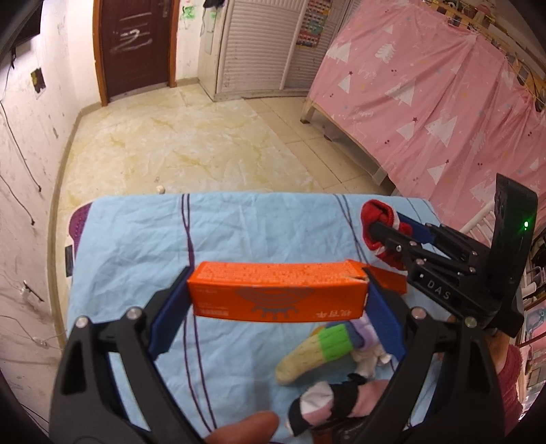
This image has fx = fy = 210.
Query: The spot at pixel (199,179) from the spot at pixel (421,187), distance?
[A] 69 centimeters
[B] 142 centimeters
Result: B
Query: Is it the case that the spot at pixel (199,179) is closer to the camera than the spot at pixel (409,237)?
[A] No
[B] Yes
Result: A
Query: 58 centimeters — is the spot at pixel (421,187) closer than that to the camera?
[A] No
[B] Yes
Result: A
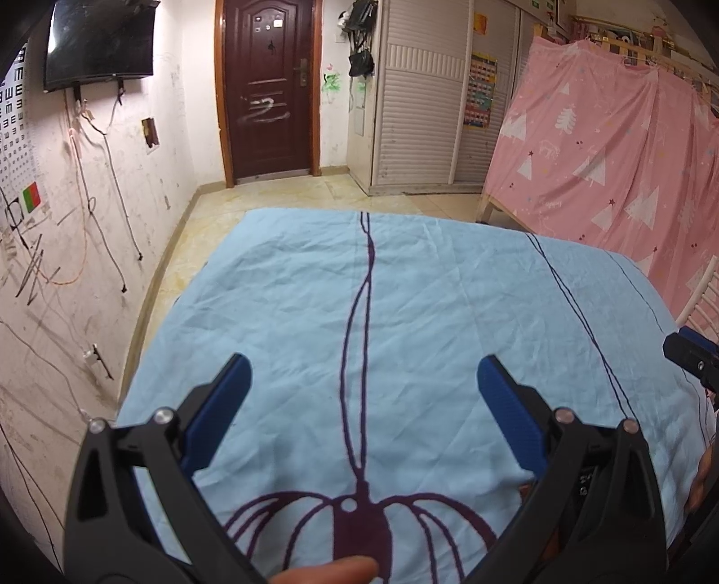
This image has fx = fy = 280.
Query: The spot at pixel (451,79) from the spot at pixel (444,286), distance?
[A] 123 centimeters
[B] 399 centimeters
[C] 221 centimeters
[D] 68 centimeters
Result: C
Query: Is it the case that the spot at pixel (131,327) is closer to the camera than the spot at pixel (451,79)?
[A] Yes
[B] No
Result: A
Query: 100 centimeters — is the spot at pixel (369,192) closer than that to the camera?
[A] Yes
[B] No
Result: B
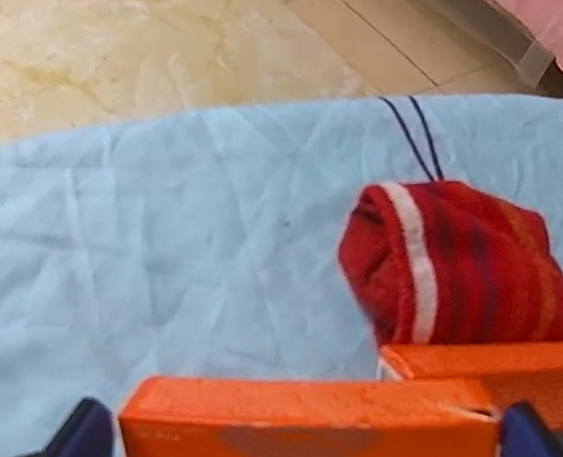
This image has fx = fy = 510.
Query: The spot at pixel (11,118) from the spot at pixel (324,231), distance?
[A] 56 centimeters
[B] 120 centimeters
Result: B
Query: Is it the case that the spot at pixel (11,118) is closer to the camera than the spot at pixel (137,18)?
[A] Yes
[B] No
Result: A
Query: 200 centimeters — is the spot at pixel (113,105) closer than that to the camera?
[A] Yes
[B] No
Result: A
